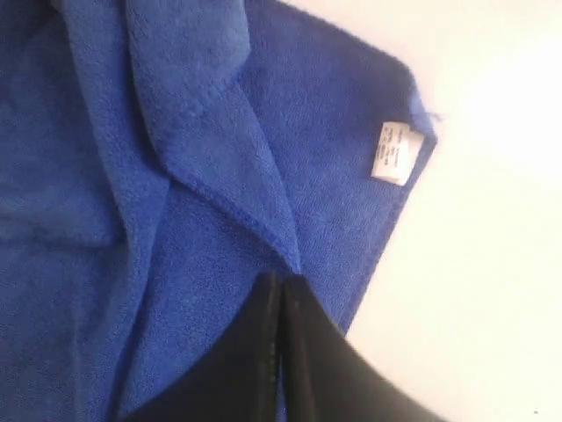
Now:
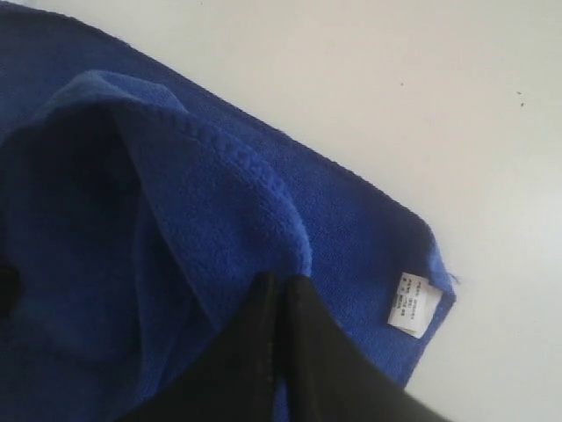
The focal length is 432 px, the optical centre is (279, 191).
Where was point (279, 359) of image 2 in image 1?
on the gripper
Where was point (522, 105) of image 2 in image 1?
out of view
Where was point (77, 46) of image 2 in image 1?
out of view
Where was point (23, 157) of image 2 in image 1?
out of view
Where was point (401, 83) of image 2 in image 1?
out of view
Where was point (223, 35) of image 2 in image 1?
out of view
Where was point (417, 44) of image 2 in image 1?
out of view
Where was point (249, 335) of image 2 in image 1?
on the gripper
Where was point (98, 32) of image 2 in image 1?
out of view
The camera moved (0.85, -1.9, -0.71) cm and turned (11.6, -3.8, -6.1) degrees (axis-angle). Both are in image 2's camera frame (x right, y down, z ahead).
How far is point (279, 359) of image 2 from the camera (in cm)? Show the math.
In image 1: it moves with the camera, so can't triangulate
Estimated depth: about 10.2 cm
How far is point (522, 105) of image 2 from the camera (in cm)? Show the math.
In image 1: out of view, so can't triangulate
Estimated depth: about 22.9 cm
